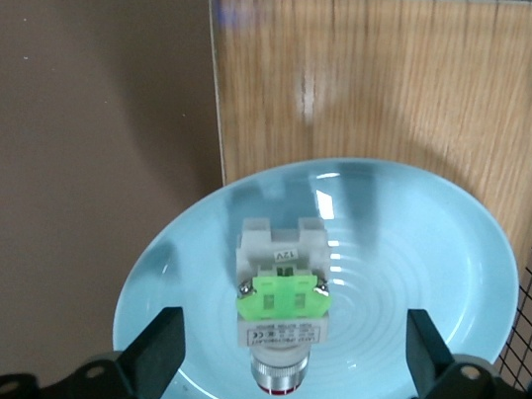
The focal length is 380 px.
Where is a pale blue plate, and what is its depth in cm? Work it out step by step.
Position in the image: (416, 245)
Endpoints: (124, 288), (517, 288)
Apparent size = 517 - 124 = 393 px
True size ~ 17.1 cm
Depth = focal length * true size / apparent size = 380 * 17.1 / 393 = 16.5 cm
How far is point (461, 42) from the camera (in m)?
0.148
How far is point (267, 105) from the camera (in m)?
0.148
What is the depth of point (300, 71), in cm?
14.4
